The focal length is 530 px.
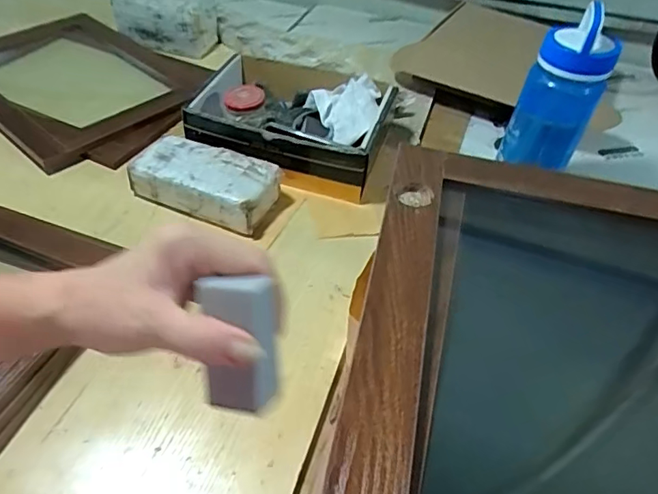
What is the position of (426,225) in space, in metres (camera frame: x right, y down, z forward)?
(0.077, -0.017, 0.442)

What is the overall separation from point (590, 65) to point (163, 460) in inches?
27.22

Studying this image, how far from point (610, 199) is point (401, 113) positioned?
0.553 meters

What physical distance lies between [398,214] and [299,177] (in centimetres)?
37.7

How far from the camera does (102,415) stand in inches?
21.03

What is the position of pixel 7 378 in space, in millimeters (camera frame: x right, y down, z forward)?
(-327, 134, 504)

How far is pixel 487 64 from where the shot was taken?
3.821 feet

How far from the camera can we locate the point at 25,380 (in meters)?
0.509

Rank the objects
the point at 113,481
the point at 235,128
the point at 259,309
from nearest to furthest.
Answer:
the point at 259,309
the point at 113,481
the point at 235,128

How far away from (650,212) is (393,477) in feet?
1.175

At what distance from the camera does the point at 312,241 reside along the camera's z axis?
2.502ft

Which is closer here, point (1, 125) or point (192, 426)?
point (192, 426)

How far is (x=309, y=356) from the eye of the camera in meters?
0.619

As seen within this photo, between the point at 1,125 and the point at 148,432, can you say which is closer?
the point at 148,432

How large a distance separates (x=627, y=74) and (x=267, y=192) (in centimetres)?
90.6

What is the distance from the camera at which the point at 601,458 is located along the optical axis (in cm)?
208.5

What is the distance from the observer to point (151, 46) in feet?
3.634

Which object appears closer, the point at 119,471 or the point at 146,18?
the point at 119,471

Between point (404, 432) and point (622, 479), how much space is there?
2.172 m

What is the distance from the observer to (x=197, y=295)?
270 millimetres

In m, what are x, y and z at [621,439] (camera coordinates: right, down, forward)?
(1.041, 0.695, 1.999)

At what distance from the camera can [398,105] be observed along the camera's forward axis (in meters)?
0.992

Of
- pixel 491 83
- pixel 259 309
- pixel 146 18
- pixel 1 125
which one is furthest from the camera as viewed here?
pixel 491 83
